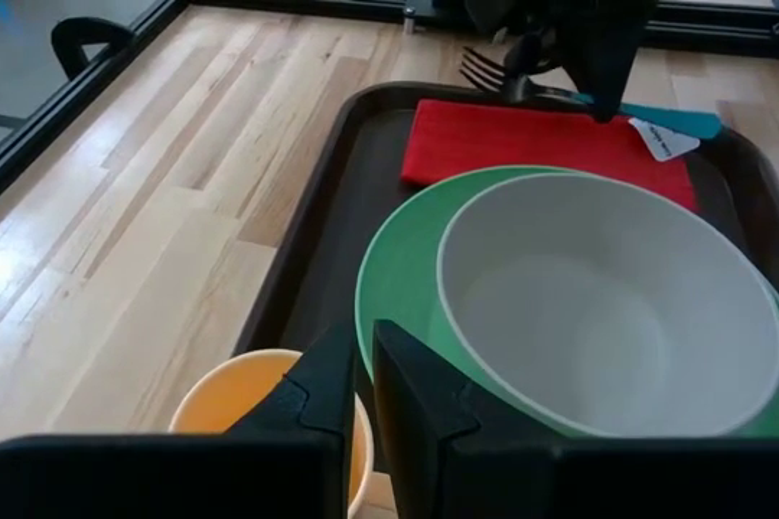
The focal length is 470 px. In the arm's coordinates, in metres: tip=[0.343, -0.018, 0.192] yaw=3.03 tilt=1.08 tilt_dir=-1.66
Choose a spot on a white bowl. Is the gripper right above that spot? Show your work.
White bowl: at (609, 303)
Spot straight below the gripper: (362, 478)
Error right in the picture ≈ 0.171 m
Error up in the picture ≈ 0.127 m
Picture right, in the arm's axes = (cos(yaw), sin(yaw)) = (cos(3.03), sin(3.03)) = (-0.994, 0.111)
Picture up, in the arm's axes = (-sin(yaw), cos(yaw)) = (-0.111, -0.994)
Move = error right · picture right + error up · picture up = 0.171 · (-0.994, 0.111) + 0.127 · (-0.111, -0.994) = (-0.184, -0.107) m
Goal = tip + move = (0.343, -0.018) + (-0.184, -0.107) = (0.159, -0.125) m
Length of the move = √((-0.184)² + (-0.107)²) = 0.213 m
Lined up (within 0.02 m)? 0.213 ≥ 0.02, so no
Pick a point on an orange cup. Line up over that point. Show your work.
Orange cup: at (228, 391)
Spot straight below the gripper: (362, 478)
Error right in the picture ≈ -0.060 m
Error up in the picture ≈ 0.043 m
Picture right, in the arm's axes = (cos(yaw), sin(yaw)) = (cos(3.03), sin(3.03)) = (-0.994, 0.111)
Picture up, in the arm's axes = (-sin(yaw), cos(yaw)) = (-0.111, -0.994)
Move = error right · picture right + error up · picture up = -0.060 · (-0.994, 0.111) + 0.043 · (-0.111, -0.994) = (0.055, -0.049) m
Goal = tip + move = (0.343, -0.018) + (0.055, -0.049) = (0.398, -0.067) m
Length of the move = √(0.055² + (-0.049)²) = 0.074 m
Lined up already (within 0.02 m)? 0.074 ≥ 0.02, so no
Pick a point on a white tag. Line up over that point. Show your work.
White tag: at (667, 143)
Spot straight below the gripper: (362, 478)
Error right in the picture ≈ 0.272 m
Error up in the picture ≈ 0.278 m
Picture right, in the arm's axes = (cos(yaw), sin(yaw)) = (cos(3.03), sin(3.03)) = (-0.994, 0.111)
Picture up, in the arm's axes = (-sin(yaw), cos(yaw)) = (-0.111, -0.994)
Move = error right · picture right + error up · picture up = 0.272 · (-0.994, 0.111) + 0.278 · (-0.111, -0.994) = (-0.301, -0.246) m
Goal = tip + move = (0.343, -0.018) + (-0.301, -0.246) = (0.042, -0.264) m
Length of the move = √((-0.301)² + (-0.246)²) = 0.389 m
Lined up already (within 0.02 m)? 0.389 ≥ 0.02, so no
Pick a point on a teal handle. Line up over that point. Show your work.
Teal handle: at (700, 124)
Spot straight below the gripper: (362, 478)
Error right in the picture ≈ 0.293 m
Error up in the picture ≈ 0.282 m
Picture right, in the arm's axes = (cos(yaw), sin(yaw)) = (cos(3.03), sin(3.03)) = (-0.994, 0.111)
Picture up, in the arm's axes = (-sin(yaw), cos(yaw)) = (-0.111, -0.994)
Move = error right · picture right + error up · picture up = 0.293 · (-0.994, 0.111) + 0.282 · (-0.111, -0.994) = (-0.323, -0.248) m
Goal = tip + move = (0.343, -0.018) + (-0.323, -0.248) = (0.020, -0.266) m
Length of the move = √((-0.323)² + (-0.248)²) = 0.407 m
Lined up already (within 0.02 m)? 0.407 ≥ 0.02, so no
